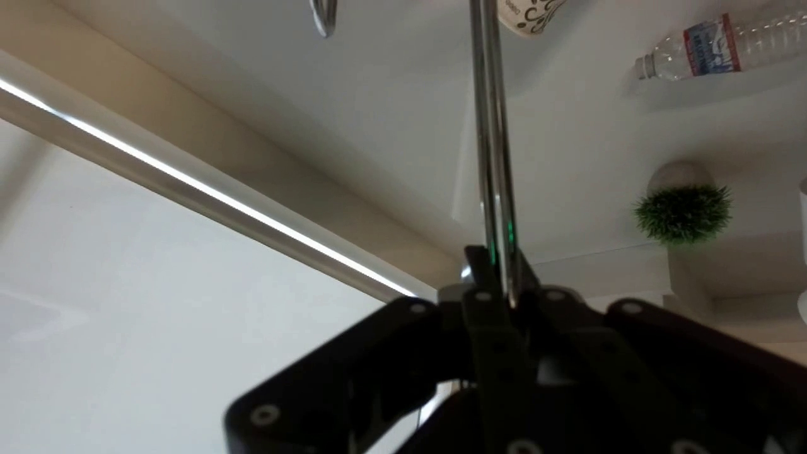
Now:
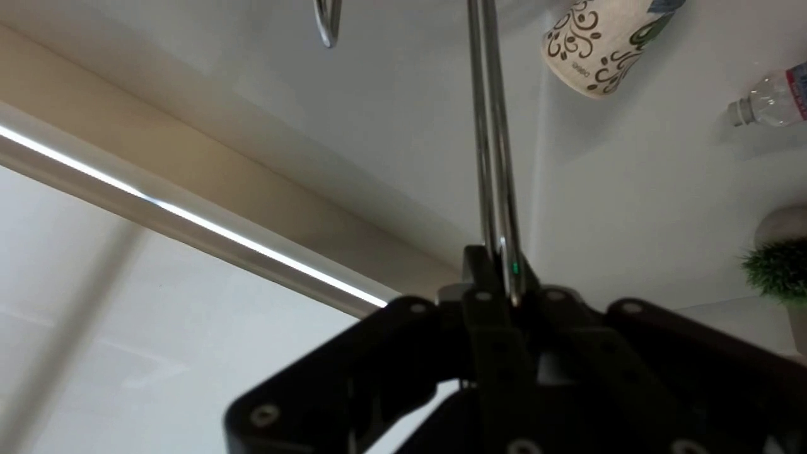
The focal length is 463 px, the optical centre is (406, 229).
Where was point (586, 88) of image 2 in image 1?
[516, 26]
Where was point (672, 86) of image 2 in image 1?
[591, 37]
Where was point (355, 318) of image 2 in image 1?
[282, 254]
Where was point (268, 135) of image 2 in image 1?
[195, 54]
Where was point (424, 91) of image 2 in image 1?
[363, 20]
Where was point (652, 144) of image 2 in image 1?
[570, 92]
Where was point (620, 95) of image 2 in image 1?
[547, 37]
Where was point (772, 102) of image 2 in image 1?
[670, 58]
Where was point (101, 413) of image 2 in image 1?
[2, 336]
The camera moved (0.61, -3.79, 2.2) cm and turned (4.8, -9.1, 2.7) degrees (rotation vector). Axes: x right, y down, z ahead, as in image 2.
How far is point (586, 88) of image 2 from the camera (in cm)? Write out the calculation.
Same point in image 1: (516, 26)
Lens distortion: small
Corrected for the turn = (516, 26) rotated by (-4.8, 9.1, -2.7) degrees = (583, 55)
Shift in y = 55 - 88 = -33 px
Pixels from centre = 55 - 229 = -174 px
Depth = (focal length * move down - pixels from centre * move ahead) / shift = (463 * (-3.79) - (-174) * 2.2) / (-33) = (-1754.77 - (-382.8)) / (-33) = -1371.97 / (-33) = 41.6 cm
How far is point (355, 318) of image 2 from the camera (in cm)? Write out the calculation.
Same point in image 1: (282, 254)
Lens distortion: small
Corrected for the turn = (282, 254) rotated by (-4.8, 9.1, -2.7) degrees = (360, 296)
Shift in y = 296 - 318 = -22 px
Pixels from centre = 296 - 229 = 67 px
Depth = (focal length * move down - pixels from centre * move ahead) / shift = (463 * (-3.79) - 67 * 2.2) / (-22) = (-1754.77 - 147.4) / (-22) = -1902.17 / (-22) = 86.5 cm
